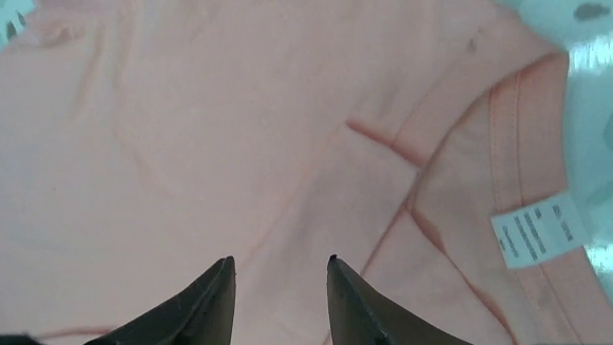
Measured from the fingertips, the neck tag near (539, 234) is 0.120 m away.
